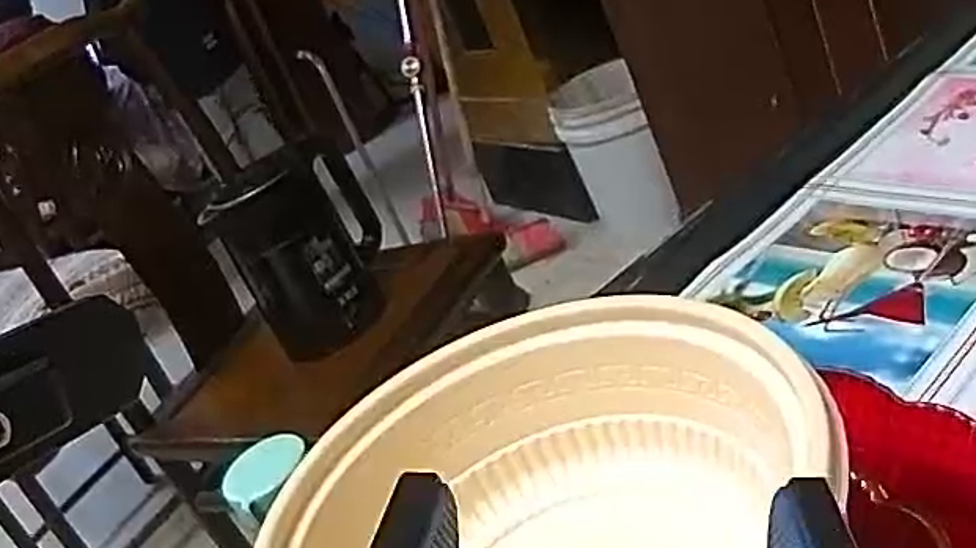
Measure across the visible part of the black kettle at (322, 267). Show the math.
Actual size ≈ 24.7 cm
Endpoints: (252, 163), (364, 330)
Size in pixels = √((364 − 252)² + (330 − 163)²) = 201 px
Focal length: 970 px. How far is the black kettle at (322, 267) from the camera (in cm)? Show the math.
Depth = focal length × actual size / size in pixels = 970 × 24.7 / 201 = 119.2 cm
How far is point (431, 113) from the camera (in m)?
2.300
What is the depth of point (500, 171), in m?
2.512
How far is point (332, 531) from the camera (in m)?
0.241
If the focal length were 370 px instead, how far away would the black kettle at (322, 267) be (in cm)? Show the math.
Depth = focal length × actual size / size in pixels = 370 × 24.7 / 201 = 45.5 cm
